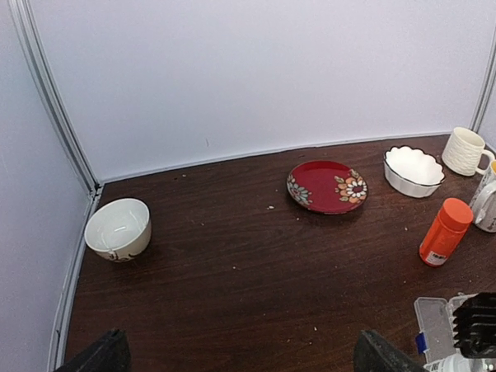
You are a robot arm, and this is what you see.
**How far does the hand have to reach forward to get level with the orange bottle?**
about 20.9 cm

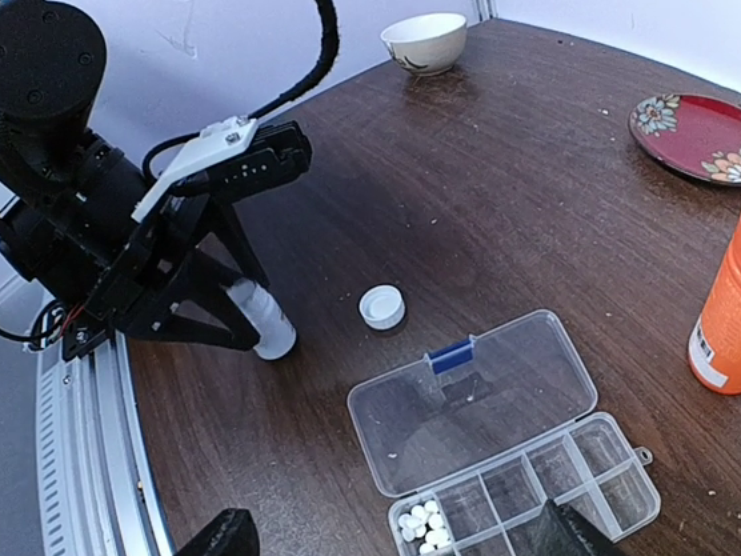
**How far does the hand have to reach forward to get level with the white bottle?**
about 19.5 cm

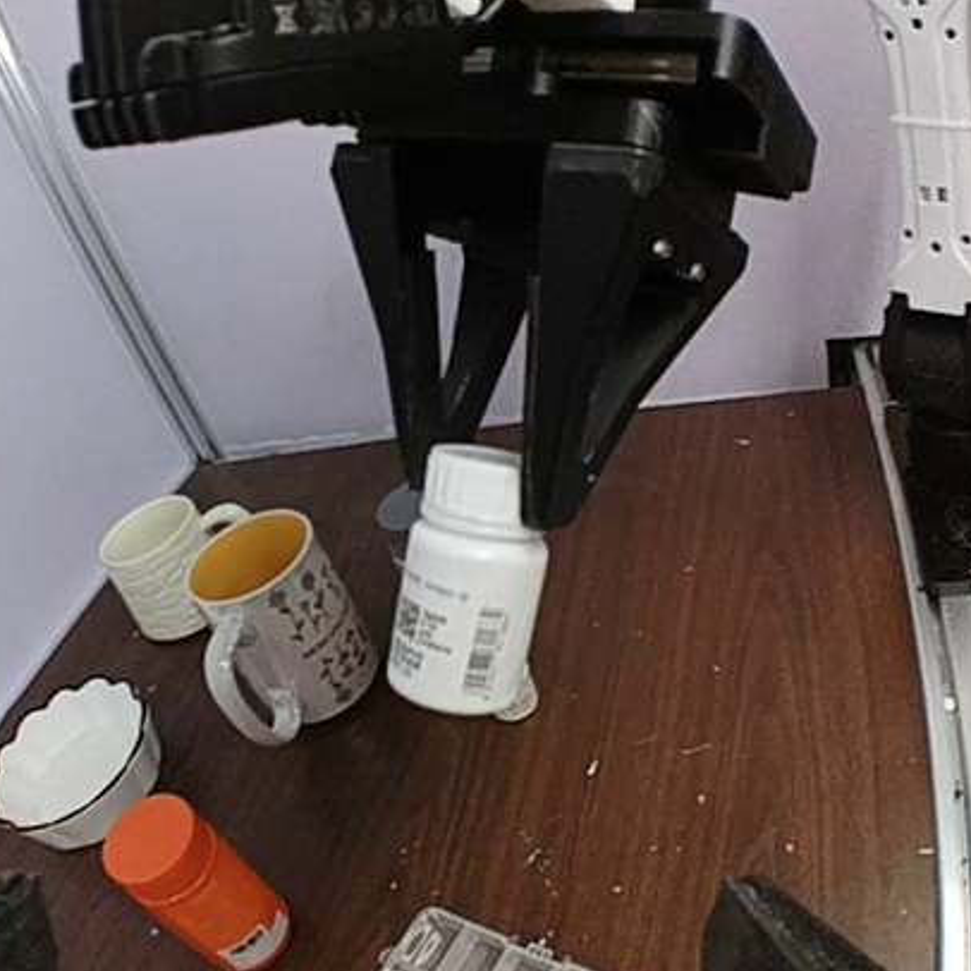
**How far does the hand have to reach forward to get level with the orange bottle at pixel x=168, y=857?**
about 17.6 cm

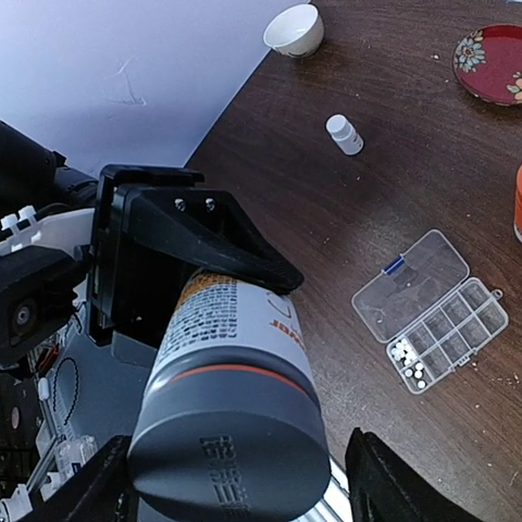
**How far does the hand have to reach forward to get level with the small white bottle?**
about 41.6 cm

